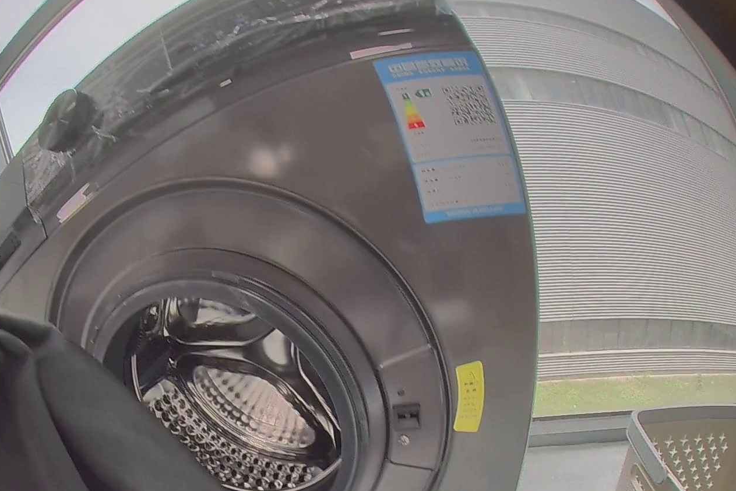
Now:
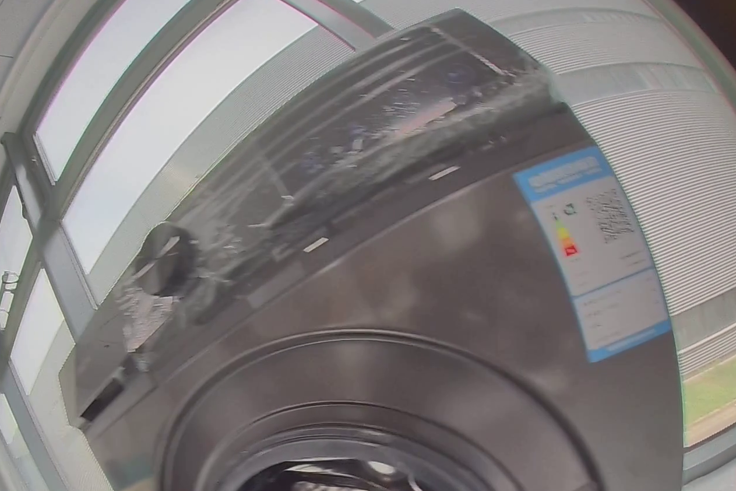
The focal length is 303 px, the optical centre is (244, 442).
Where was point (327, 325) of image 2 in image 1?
[192, 174]
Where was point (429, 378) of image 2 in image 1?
[275, 225]
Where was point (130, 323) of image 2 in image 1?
[30, 179]
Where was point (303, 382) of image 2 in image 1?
[170, 227]
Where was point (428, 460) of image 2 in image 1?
[273, 303]
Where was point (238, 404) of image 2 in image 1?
[116, 251]
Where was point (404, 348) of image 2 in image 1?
[254, 196]
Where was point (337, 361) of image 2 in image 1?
[198, 208]
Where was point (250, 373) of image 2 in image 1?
[127, 220]
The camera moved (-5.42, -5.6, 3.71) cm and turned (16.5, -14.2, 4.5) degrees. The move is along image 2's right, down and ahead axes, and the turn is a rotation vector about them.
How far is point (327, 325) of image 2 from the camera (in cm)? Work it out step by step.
Same point in image 1: (192, 174)
Lens distortion: too large to triangulate
Depth by eye: about 18.4 cm
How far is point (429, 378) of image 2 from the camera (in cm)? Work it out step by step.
Same point in image 1: (275, 225)
Lens distortion: too large to triangulate
Depth by eye: about 16.8 cm
